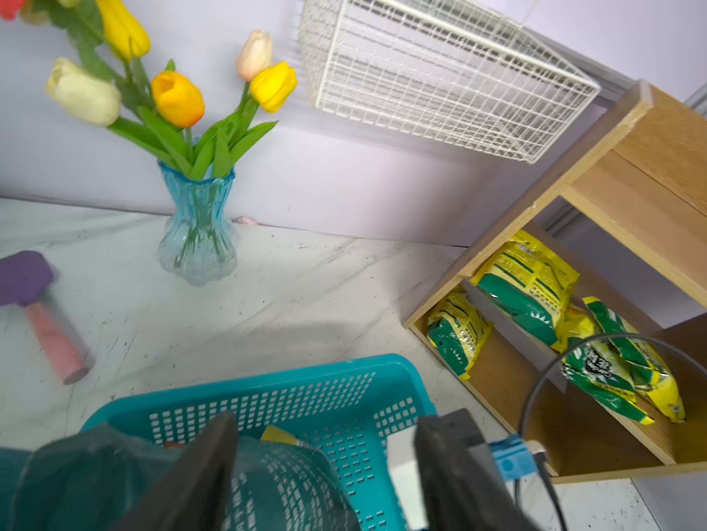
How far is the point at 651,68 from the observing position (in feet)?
1.646

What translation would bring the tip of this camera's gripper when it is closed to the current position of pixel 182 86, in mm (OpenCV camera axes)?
(-112, -165, 101)

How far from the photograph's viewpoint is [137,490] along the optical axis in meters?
0.117

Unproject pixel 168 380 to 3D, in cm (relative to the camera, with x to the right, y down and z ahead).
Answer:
(-23.8, 13.8, 36.5)

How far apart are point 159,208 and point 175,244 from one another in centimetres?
14.5

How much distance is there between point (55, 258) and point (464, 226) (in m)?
0.743

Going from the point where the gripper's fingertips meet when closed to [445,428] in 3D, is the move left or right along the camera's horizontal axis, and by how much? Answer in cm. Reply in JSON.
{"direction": "right", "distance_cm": 3.4}

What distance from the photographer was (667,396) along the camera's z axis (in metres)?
0.387

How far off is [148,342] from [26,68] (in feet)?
1.079

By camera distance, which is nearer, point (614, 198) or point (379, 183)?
point (614, 198)

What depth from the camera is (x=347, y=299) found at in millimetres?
546

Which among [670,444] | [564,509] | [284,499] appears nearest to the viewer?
[284,499]

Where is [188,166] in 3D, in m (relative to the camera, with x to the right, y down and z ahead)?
(-0.167, -0.094, 0.287)

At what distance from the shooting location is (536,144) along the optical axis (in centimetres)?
33.2

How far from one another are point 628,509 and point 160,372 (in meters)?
0.752

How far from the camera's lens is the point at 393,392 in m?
0.403

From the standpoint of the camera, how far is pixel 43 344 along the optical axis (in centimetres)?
31.5

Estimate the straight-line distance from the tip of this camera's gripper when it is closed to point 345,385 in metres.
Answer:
0.293

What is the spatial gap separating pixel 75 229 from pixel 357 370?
0.464 meters

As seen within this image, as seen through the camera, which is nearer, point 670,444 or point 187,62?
point 187,62

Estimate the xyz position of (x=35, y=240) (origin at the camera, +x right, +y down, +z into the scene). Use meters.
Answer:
(-0.459, -0.034, 0.391)

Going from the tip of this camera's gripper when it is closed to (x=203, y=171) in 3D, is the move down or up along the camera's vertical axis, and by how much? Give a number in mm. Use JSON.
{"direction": "up", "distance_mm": 143}

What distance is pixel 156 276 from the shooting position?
431 millimetres

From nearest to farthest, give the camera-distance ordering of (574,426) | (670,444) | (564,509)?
(670,444), (564,509), (574,426)

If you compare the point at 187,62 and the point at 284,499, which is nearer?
the point at 284,499

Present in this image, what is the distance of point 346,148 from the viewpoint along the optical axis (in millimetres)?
468

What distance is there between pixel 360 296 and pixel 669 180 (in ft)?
1.580
